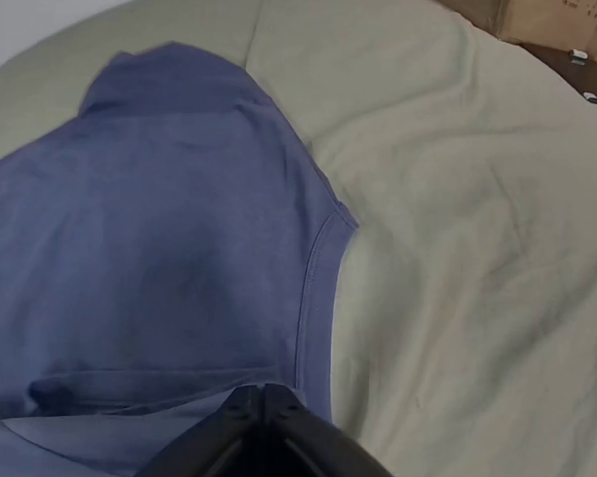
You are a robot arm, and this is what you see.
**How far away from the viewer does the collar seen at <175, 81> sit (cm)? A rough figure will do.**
Close to 29 centimetres.

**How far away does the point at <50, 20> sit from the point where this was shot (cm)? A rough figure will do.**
Close to 59 centimetres.

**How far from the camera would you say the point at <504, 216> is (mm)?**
Somewhere near 204 millimetres.

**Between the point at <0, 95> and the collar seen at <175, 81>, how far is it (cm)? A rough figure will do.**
Just about 52 centimetres.

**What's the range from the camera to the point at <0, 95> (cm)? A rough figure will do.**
It's roughly 43 centimetres from the lens.

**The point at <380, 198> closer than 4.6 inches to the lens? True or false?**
false

